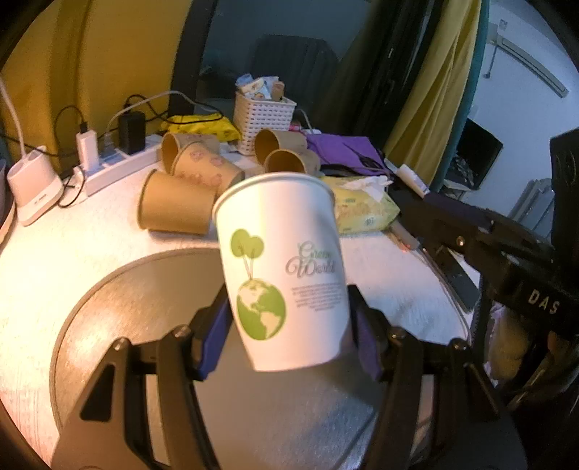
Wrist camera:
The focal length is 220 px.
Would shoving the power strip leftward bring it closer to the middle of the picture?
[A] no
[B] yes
A
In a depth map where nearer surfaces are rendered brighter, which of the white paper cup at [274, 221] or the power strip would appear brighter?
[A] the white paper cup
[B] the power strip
A
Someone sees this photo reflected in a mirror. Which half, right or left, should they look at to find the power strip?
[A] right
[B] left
A
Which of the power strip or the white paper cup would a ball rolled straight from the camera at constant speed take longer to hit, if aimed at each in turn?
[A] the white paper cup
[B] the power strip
B
